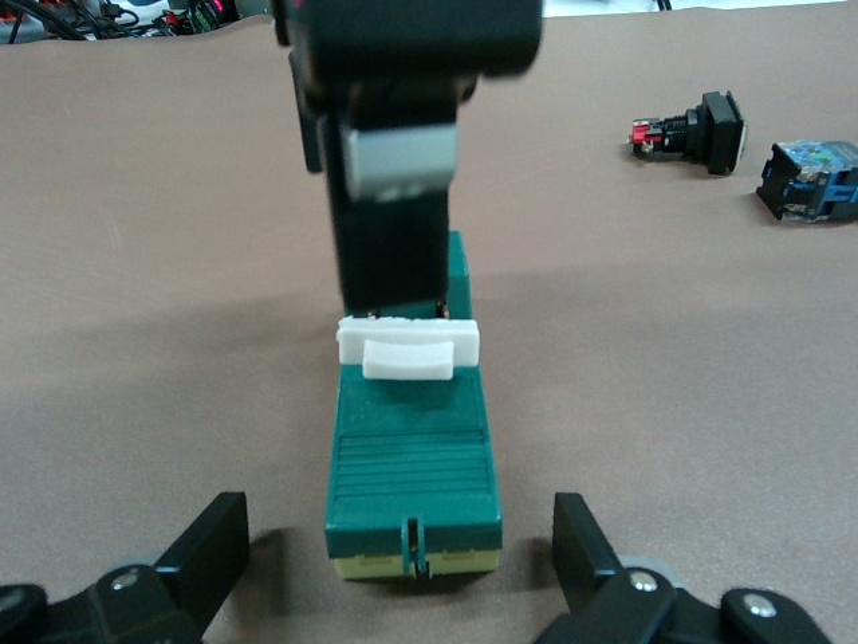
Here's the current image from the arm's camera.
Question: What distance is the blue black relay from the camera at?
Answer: Approximately 26.4 cm

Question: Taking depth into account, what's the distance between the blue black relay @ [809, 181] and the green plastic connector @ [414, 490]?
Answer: Approximately 26.5 cm

